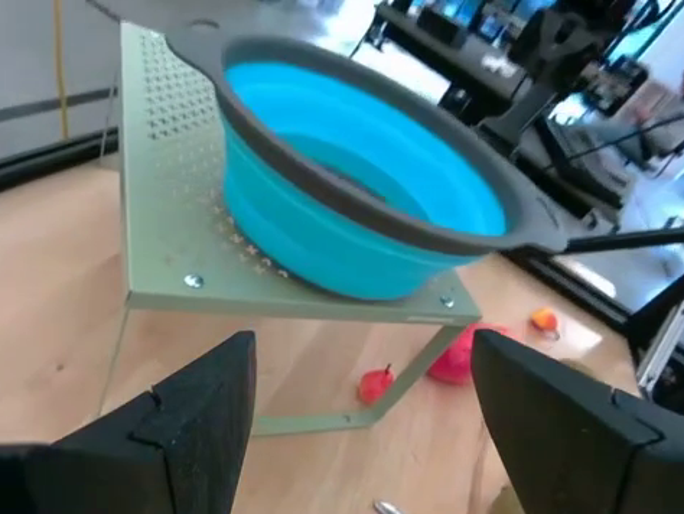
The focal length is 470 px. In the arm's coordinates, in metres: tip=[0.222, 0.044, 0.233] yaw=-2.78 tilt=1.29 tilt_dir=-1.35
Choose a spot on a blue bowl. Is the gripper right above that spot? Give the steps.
Blue bowl: pixel (336, 195)
Going straight down, the gripper lands: below the image
Error right in the image ≈ 0.001 m
Error up in the image ≈ 0.090 m
Image right, in the arm's axes = (cos(yaw), sin(yaw)) = (cos(-2.78), sin(-2.78)) = (-0.935, -0.354)
Image up, in the arm's axes = (-sin(yaw), cos(yaw)) = (0.354, -0.935)
Move = error right * image right + error up * image up = 0.001 * (-0.935, -0.354) + 0.090 * (0.354, -0.935) = (0.031, -0.085) m
New position = tip + move = (0.222, 0.044) + (0.031, -0.085) = (0.253, -0.041) m
Length of the move = sqrt(0.031^2 + (-0.085)^2) = 0.090 m
Lined up (within 0.02 m)? 0.090 >= 0.02, so no
